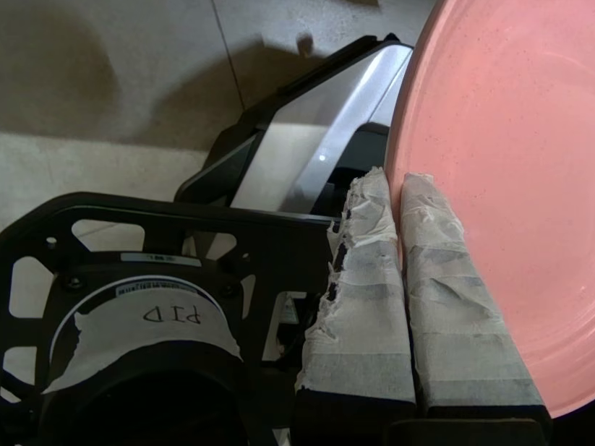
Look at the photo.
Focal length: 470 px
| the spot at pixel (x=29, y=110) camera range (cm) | 64 |
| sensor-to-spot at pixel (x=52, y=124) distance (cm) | 65 |
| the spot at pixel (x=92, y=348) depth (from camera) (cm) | 21 |
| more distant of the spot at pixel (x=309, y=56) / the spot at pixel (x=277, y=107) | spot at pixel (x=309, y=56) |
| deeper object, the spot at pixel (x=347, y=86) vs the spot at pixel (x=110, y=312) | spot at pixel (x=347, y=86) |
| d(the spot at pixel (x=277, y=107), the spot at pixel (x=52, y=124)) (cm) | 33 |
